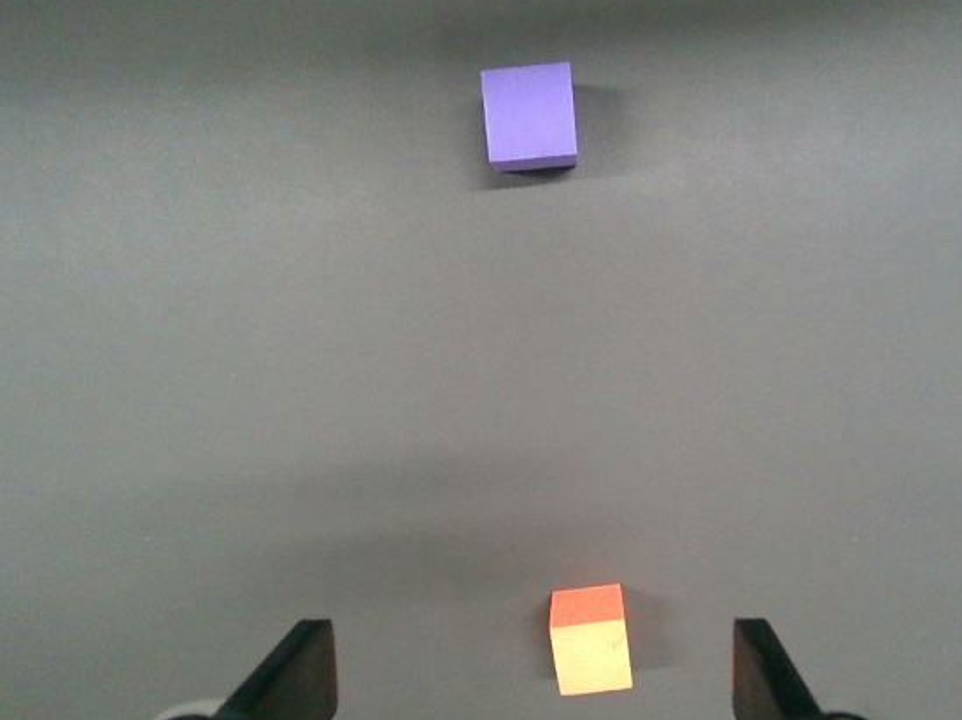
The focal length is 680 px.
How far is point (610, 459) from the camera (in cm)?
57.2
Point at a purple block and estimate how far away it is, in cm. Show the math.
Position in the image: (528, 98)
Edges: (486, 121), (574, 113)
Apparent span = √((574 - 486)² + (121 - 113)²) = 88 px
Physical span ≈ 6.0 cm
Depth = focal length · physical span / apparent span = 680 · 6.0 / 88 = 46.4 cm
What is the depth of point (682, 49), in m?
0.50
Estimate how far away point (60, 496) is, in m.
0.59
